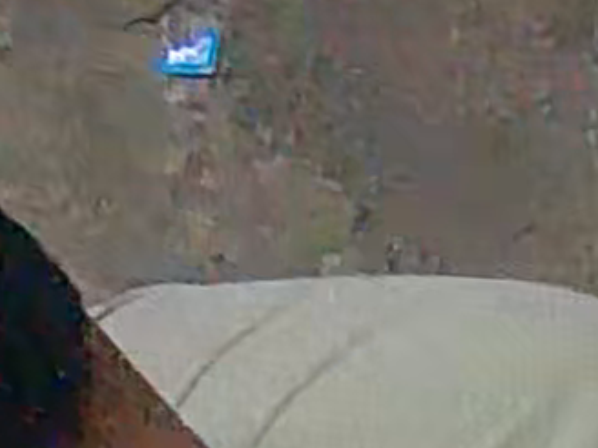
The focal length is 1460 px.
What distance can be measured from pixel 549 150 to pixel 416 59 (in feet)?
0.279

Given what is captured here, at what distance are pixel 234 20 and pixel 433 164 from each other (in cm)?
13.2

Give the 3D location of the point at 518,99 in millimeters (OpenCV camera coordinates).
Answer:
(116, -66, 772)

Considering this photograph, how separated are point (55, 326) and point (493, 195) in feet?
1.205

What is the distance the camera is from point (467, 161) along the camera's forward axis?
0.758 m

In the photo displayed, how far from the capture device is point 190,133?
770 mm

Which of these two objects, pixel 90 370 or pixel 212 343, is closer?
pixel 90 370

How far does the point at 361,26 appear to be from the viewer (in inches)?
30.53

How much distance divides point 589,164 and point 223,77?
7.83 inches

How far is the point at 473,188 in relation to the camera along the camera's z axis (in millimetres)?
752

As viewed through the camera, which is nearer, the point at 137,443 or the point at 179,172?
the point at 137,443

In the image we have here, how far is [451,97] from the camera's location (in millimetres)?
769

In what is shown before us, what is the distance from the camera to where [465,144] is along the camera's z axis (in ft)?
2.496

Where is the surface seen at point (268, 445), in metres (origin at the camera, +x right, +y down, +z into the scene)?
(-0.010, 0.072, 0.479)

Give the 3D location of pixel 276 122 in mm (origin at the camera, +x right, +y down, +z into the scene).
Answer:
(-12, -53, 768)

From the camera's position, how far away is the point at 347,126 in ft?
2.511

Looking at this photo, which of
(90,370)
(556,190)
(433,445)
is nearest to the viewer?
(90,370)

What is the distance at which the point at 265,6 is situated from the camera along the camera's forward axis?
30.57 inches

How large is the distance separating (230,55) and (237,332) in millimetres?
308

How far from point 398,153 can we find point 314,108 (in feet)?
0.166

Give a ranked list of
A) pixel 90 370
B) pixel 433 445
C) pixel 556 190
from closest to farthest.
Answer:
1. pixel 90 370
2. pixel 433 445
3. pixel 556 190

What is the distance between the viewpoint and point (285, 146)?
0.765 meters

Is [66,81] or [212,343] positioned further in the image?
[66,81]
